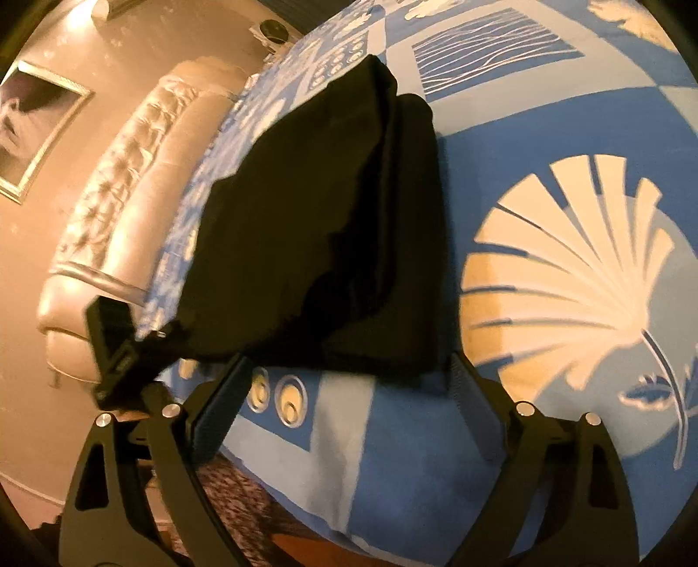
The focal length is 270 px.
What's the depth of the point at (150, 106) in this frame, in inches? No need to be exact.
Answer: 37in
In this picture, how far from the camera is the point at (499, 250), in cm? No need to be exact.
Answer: 11cm
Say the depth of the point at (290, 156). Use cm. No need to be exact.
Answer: 16cm
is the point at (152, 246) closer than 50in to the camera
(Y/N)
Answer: Y
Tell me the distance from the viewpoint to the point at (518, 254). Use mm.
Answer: 101mm
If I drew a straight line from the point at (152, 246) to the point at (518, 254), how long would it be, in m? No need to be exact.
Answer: 1.22m
